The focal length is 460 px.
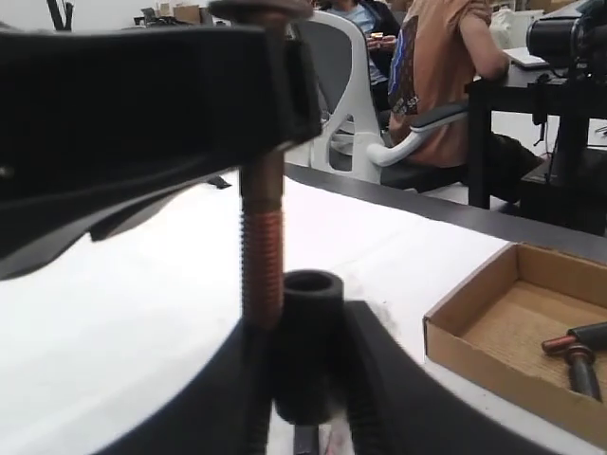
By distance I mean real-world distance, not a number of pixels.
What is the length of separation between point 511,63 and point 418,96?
0.317m

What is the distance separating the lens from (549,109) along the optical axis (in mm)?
1206

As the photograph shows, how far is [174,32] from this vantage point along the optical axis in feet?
0.277

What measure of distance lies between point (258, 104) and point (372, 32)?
249.7 centimetres

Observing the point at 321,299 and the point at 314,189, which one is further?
the point at 314,189

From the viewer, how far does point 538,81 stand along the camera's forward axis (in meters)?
1.203

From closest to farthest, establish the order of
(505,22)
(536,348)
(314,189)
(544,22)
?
1. (536,348)
2. (314,189)
3. (544,22)
4. (505,22)

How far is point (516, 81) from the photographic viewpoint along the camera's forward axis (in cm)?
130.6

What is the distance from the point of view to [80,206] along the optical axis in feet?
0.315

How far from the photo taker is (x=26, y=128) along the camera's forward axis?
3.68 inches

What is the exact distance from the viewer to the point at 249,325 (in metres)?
0.101

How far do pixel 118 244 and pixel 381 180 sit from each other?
1091 millimetres

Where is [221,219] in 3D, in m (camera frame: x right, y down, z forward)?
(-0.125, 0.018, 0.698)

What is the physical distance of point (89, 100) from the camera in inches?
3.59

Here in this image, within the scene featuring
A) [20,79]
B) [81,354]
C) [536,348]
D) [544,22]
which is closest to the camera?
[20,79]

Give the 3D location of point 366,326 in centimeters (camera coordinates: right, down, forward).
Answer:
(1.3, 2.6, 10.0)

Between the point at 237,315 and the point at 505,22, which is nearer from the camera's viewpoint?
the point at 237,315

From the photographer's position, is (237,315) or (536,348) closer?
(536,348)

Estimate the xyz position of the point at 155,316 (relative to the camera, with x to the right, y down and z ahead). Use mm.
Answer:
(-157, 115, 491)

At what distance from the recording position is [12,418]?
0.384 metres

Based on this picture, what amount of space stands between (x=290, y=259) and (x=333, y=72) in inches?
42.90

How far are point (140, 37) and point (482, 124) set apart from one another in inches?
55.37

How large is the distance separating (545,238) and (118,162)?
549 millimetres
